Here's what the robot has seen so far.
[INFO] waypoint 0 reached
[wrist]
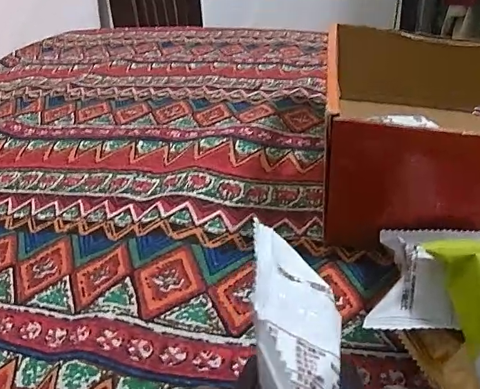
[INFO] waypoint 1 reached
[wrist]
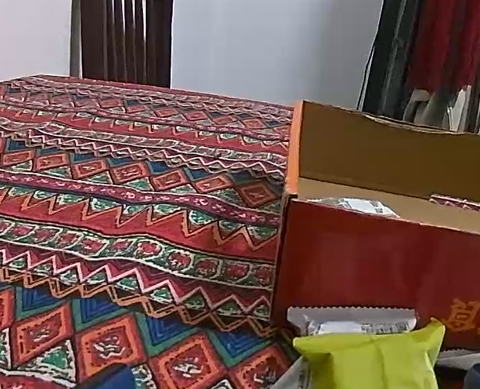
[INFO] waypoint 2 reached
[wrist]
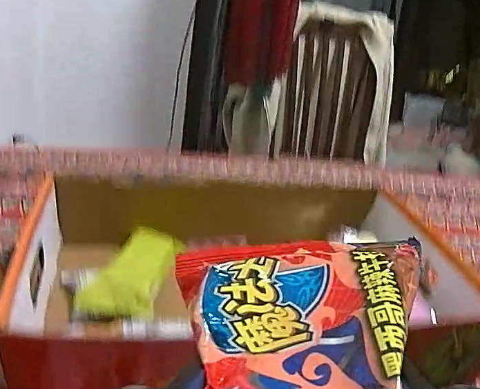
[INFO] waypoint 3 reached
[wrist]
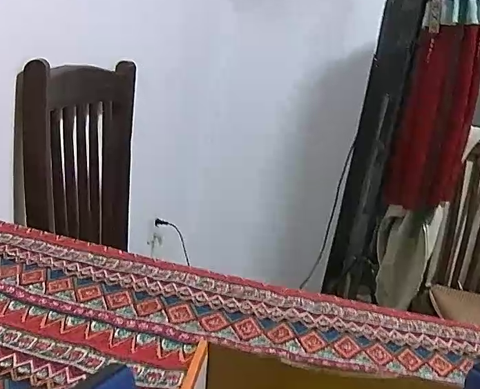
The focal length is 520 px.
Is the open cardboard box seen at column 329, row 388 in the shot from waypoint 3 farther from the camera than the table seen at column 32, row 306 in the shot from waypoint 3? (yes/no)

no

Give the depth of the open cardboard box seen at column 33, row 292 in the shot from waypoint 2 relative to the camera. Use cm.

33.8 centimeters, roughly.

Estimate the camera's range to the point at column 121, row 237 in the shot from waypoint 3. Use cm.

120.0 centimeters, roughly.

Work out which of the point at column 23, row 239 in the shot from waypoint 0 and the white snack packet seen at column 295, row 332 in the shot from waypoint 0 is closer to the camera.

Going with the white snack packet seen at column 295, row 332 in the shot from waypoint 0.

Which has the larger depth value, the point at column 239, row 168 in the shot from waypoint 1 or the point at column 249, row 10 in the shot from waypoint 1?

The point at column 249, row 10 in the shot from waypoint 1 is deeper.

